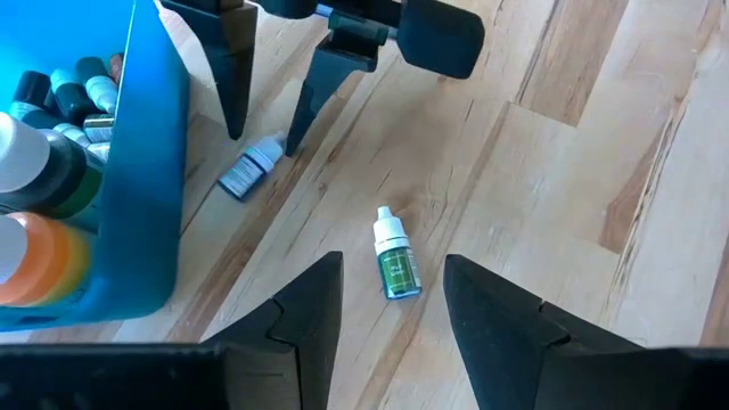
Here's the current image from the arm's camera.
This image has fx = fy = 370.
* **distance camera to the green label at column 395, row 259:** 7.3 inches
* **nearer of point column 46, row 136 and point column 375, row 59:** point column 46, row 136
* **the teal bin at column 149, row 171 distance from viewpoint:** 7.2 inches
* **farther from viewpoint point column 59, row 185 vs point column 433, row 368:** point column 433, row 368
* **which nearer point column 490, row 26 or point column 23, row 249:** point column 23, row 249
